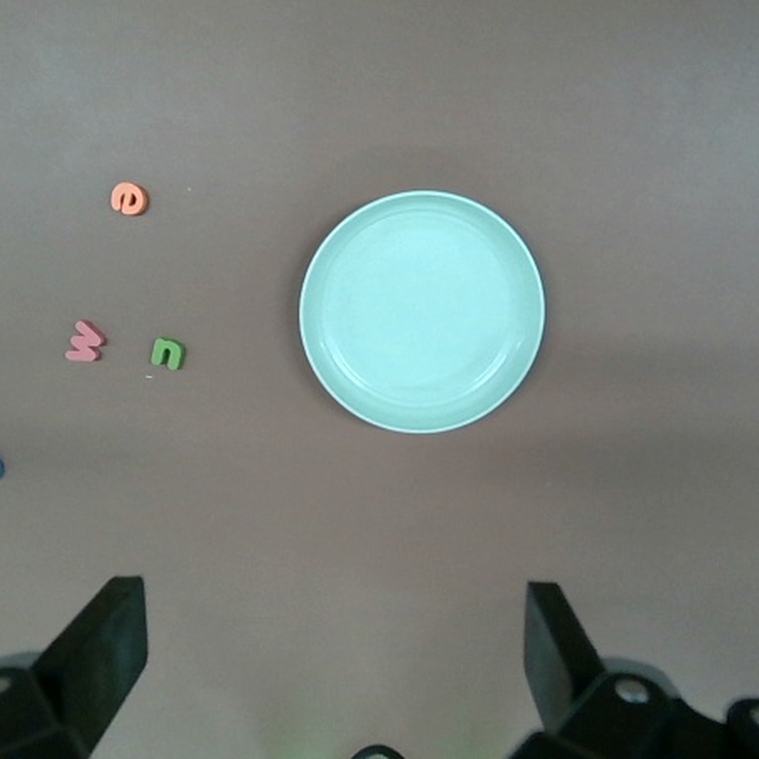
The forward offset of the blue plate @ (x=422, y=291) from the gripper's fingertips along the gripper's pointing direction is 15.2 inches.
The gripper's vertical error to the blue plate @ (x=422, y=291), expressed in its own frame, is 2.9 inches up.
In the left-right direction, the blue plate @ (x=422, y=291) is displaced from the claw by 1.8 inches to the right.
